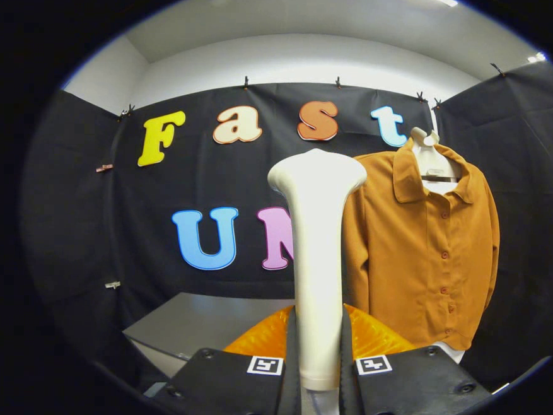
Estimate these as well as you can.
Q1. How much further from the lens than the white garment steamer at 318,260 is point 449,125? [centimetres]
A1. 71.8

Q2. Estimate how far from the lens the brown button-up shirt at 425,247 is. [centimetres]
A2. 33.2

Q3. In this picture, how far from the camera is point 468,118? [centimetres]
A3. 65.3

Q4. Which of these two is further from the camera: point 478,124, point 301,224?
A4. point 478,124

Q5. Could you check if point 205,175 is closer to the camera than 71cm?
A5. no

Q6. Measure the straight-line distance from point 478,124 to point 468,118. [centimetres]
A6. 9.3

